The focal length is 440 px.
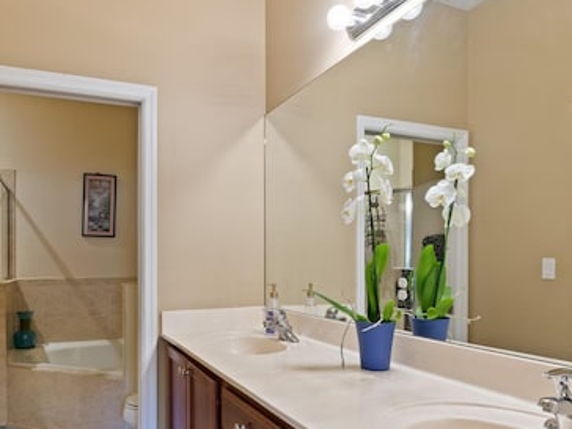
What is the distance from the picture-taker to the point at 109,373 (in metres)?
2.80

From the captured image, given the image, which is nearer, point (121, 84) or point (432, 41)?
point (432, 41)

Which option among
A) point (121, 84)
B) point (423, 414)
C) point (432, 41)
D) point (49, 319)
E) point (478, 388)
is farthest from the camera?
point (49, 319)

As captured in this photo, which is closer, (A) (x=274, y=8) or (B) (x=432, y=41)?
(B) (x=432, y=41)

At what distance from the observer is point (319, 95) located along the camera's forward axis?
6.48 ft

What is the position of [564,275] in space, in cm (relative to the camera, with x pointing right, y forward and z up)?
(62, 106, -15)

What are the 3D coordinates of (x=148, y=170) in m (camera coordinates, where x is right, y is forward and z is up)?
(-0.64, 2.00, 0.20)

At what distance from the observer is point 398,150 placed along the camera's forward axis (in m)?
1.52

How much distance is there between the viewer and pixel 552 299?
1079mm

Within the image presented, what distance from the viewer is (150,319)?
1942 millimetres

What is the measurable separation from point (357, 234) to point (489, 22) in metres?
0.80

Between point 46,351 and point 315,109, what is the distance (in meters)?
2.66

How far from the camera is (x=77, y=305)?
331cm

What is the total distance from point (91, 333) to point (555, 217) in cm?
326

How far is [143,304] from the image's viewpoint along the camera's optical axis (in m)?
1.94

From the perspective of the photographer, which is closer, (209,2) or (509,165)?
(509,165)

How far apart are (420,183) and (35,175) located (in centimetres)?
304

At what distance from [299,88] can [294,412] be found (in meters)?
1.53

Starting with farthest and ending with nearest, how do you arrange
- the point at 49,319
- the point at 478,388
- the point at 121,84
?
the point at 49,319, the point at 121,84, the point at 478,388

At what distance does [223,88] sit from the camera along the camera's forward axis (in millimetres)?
2253

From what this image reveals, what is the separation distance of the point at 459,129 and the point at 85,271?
302 cm

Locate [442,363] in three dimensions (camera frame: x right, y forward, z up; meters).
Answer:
(0.43, 1.26, -0.43)

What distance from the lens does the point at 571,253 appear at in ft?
3.45
